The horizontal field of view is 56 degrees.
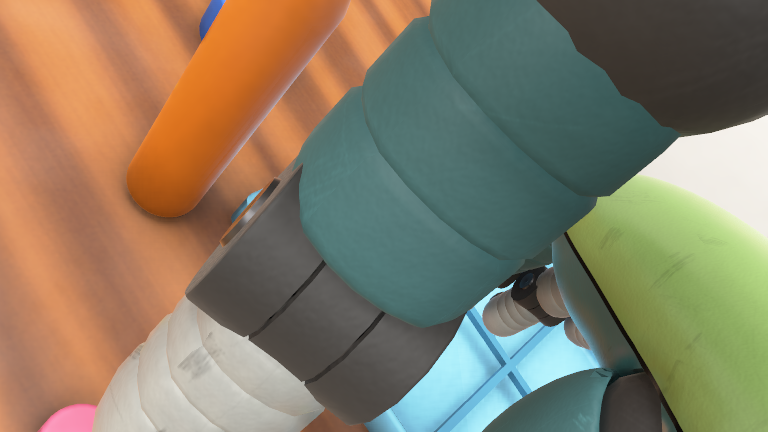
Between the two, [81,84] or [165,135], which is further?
[81,84]

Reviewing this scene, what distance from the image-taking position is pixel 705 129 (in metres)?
0.044

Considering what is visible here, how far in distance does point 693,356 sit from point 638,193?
0.039 meters

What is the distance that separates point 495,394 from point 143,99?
0.755 ft

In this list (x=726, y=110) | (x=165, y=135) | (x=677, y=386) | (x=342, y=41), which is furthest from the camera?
(x=342, y=41)

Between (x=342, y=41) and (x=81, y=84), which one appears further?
(x=342, y=41)

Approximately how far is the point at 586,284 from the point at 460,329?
0.277 meters

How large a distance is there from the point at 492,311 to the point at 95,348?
0.159 meters

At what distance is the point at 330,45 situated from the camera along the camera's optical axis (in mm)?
439

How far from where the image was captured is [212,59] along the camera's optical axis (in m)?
0.247

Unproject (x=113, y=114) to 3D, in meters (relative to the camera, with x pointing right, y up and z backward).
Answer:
(-0.124, 0.047, -0.336)

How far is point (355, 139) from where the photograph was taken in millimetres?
48

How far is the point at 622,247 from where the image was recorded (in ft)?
0.365

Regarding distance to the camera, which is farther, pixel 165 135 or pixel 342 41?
pixel 342 41

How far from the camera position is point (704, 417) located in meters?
0.083

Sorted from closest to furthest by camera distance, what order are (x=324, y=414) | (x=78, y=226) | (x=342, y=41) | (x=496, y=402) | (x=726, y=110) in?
(x=726, y=110)
(x=78, y=226)
(x=324, y=414)
(x=496, y=402)
(x=342, y=41)

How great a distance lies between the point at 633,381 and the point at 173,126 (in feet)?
0.720

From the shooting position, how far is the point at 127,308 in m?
0.299

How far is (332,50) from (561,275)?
339 mm

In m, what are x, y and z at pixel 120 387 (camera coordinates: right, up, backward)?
(-0.023, -0.015, -0.063)

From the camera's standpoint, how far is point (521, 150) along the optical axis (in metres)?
0.044

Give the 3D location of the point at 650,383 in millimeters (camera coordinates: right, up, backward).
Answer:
(35, -22, -95)

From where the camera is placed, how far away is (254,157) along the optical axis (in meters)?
0.369
